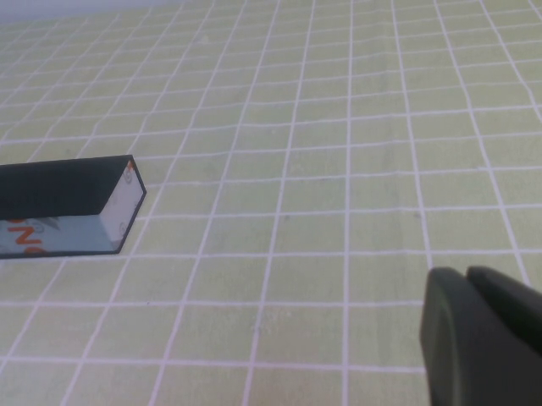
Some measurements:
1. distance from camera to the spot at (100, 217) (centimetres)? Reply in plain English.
The spot at (100, 217) lies at roughly 35 cm from the camera.
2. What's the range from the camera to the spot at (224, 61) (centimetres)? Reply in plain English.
From the viewpoint of this photo, the spot at (224, 61) is 59 cm away.
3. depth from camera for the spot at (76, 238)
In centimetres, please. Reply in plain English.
The spot at (76, 238) has a depth from the camera of 36 cm.
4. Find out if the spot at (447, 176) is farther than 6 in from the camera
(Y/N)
Y.
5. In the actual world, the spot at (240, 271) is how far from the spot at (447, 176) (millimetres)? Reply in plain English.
A string stretched from the spot at (240, 271) to the spot at (447, 176) would measure 163 mm.
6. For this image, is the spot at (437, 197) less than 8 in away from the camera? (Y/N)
N.
